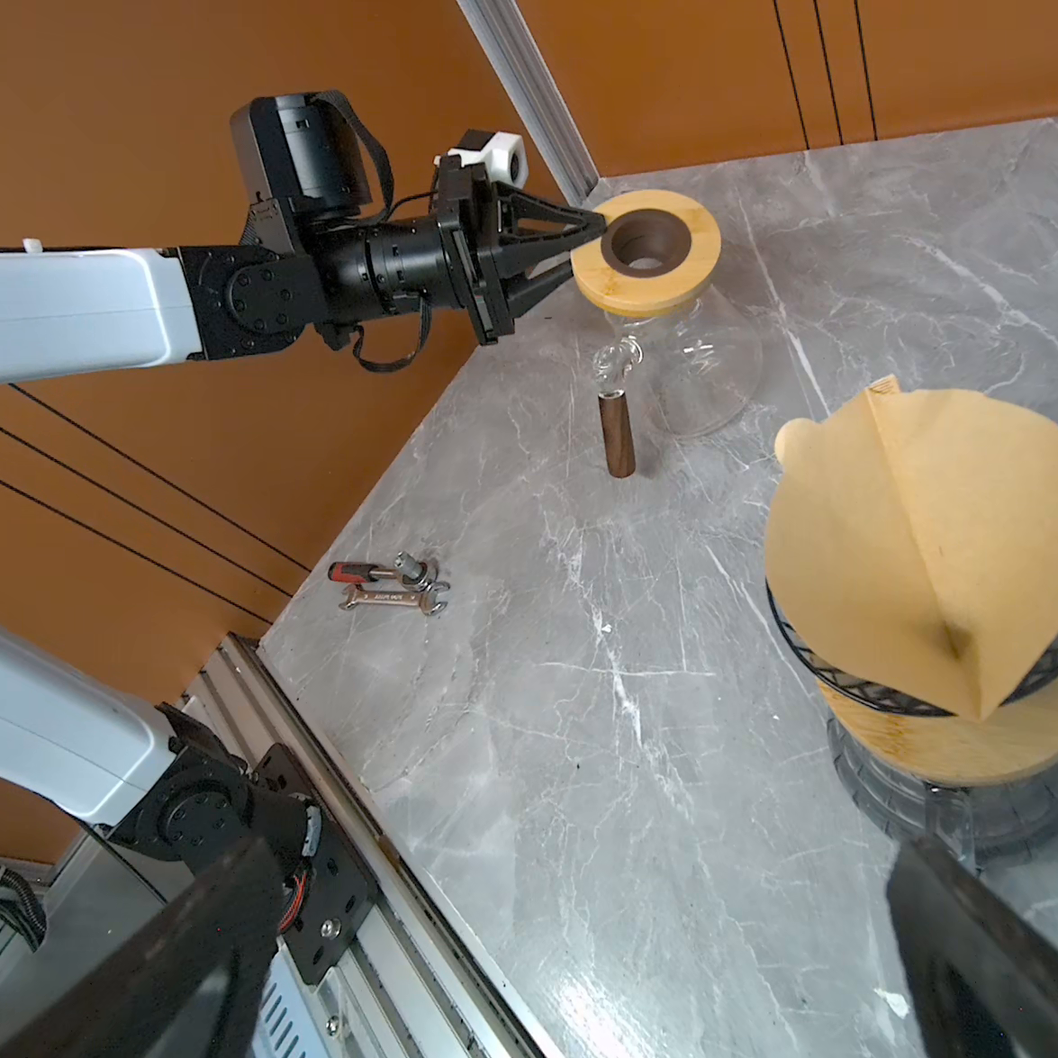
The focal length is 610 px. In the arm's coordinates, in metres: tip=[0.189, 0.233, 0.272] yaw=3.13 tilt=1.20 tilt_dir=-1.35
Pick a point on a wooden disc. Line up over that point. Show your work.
Wooden disc: at (991, 748)
Where the gripper would land: (873, 975)
Gap right in the image ~ 0.070 m
Gap up in the image ~ 0.051 m
Image right, in the arm's axes = (cos(yaw), sin(yaw)) = (cos(3.13), sin(3.13)) = (-1.000, 0.012)
Image up, in the arm's axes = (-sin(yaw), cos(yaw)) = (-0.012, -1.000)
Move = gap right * image right + gap up * image up = 0.070 * (-1.000, 0.012) + 0.051 * (-0.012, -1.000) = (-0.071, -0.050) m
Goal = tip + move = (0.189, 0.233) + (-0.071, -0.050) = (0.118, 0.183) m
Length of the move = sqrt((-0.071)**2 + (-0.050)**2) = 0.087 m
Lined up already (within 0.02 m)? 0.087 >= 0.02, so no
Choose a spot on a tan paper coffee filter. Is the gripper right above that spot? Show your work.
Tan paper coffee filter: at (937, 534)
Where the gripper would land: (873, 975)
Gap right in the image ~ 0.077 m
Gap up in the image ~ 0.111 m
Image right, in the arm's axes = (cos(yaw), sin(yaw)) = (cos(3.13), sin(3.13)) = (-1.000, 0.012)
Image up, in the arm's axes = (-sin(yaw), cos(yaw)) = (-0.012, -1.000)
Move = gap right * image right + gap up * image up = 0.077 * (-1.000, 0.012) + 0.111 * (-0.012, -1.000) = (-0.078, -0.110) m
Goal = tip + move = (0.189, 0.233) + (-0.078, -0.110) = (0.111, 0.123) m
Length of the move = sqrt((-0.078)**2 + (-0.110)**2) = 0.135 m
Lined up (within 0.02 m)? 0.135 >= 0.02, so no
